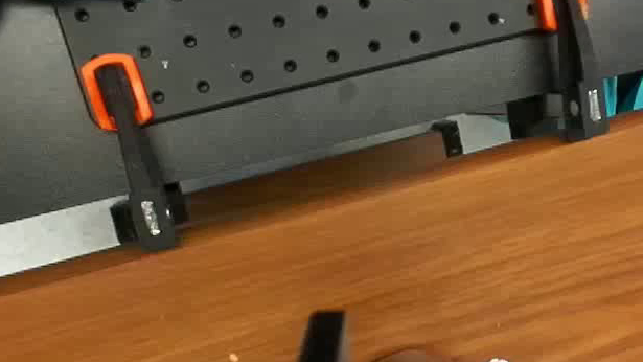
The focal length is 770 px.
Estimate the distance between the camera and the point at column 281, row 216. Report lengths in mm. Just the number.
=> 455
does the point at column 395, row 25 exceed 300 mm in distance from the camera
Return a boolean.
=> True
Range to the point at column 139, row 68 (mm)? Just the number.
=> 438
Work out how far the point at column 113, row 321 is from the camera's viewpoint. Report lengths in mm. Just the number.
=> 446
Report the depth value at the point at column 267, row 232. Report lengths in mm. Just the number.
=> 452
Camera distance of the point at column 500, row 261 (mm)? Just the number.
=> 473
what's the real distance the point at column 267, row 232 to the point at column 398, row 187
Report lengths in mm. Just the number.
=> 82
